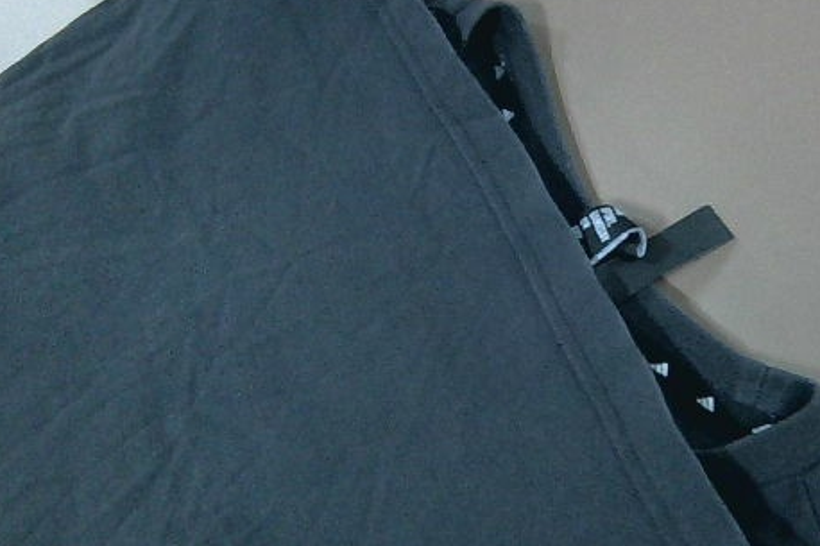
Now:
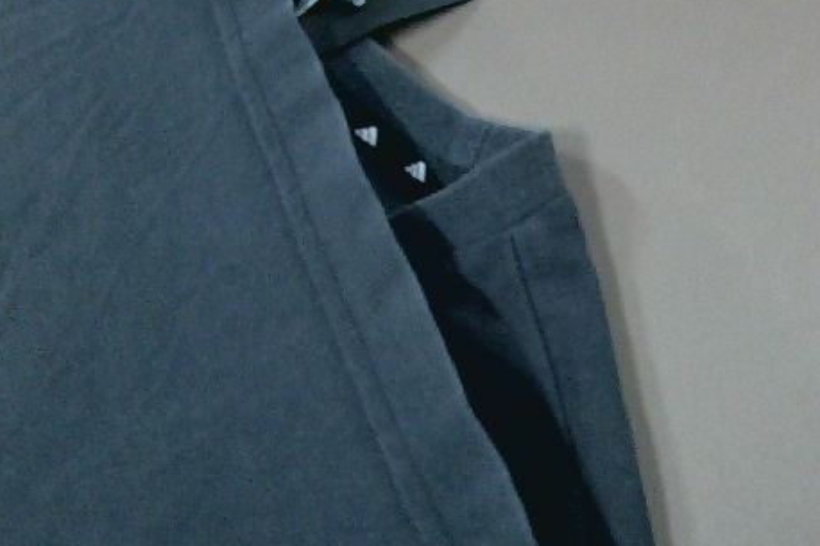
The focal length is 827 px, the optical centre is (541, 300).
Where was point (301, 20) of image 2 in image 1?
[595, 270]
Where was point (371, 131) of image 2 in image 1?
[663, 366]
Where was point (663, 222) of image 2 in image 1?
out of view
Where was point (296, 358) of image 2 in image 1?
out of view
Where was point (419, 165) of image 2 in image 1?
[709, 399]
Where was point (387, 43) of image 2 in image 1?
[661, 280]
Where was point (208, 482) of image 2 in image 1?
out of view
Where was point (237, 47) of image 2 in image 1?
[545, 294]
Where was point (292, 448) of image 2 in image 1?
out of view
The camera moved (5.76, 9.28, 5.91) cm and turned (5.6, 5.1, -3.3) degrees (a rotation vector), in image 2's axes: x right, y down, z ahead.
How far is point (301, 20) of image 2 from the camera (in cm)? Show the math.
Same point in image 1: (595, 270)
Lens distortion: small
With the camera's turn undone = (595, 270) rotated by (-5.6, -5.1, 3.3) degrees = (521, 352)
Disparity in y = 352 - 20 = 332 px
Pixels from centre = 352 - 300 = 52 px
Depth = (focal length * move down - pixels from centre * move ahead) / disparity = (827 * 9.28 - 52 * 5.91) / 332 = (7674.56 - 307.32) / 332 = 7367.24 / 332 = 22.2 cm
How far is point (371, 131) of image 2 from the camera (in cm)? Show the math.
Same point in image 1: (663, 366)
Lens distortion: small
With the camera's turn undone = (663, 366) rotated by (-5.6, -5.1, 3.3) degrees = (583, 452)
Disparity in y = 452 - 131 = 321 px
Pixels from centre = 452 - 300 = 152 px
Depth = (focal length * move down - pixels from centre * move ahead) / disparity = (827 * 9.28 - 152 * 5.91) / 321 = (7674.56 - 898.32) / 321 = 6776.24 / 321 = 21.1 cm
